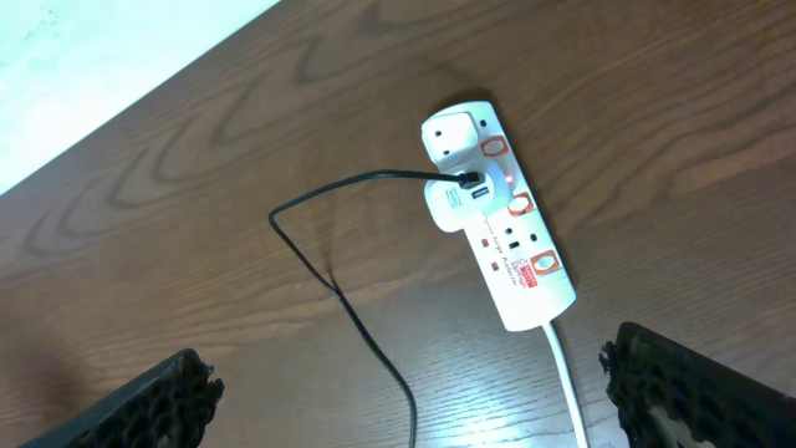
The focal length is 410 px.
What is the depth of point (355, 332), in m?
0.429
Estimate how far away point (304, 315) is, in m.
0.450
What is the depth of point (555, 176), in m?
0.359
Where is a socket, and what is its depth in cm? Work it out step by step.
Pixel: (465, 141)
Edge pixels: (440, 111), (537, 326)
Size in pixels = sqrt((537 - 440)^2 + (326 - 111)^2) = 236 px
Actual size ≈ 20.6 cm
Depth = focal length * actual size / size in pixels = 410 * 20.6 / 236 = 35.8 cm
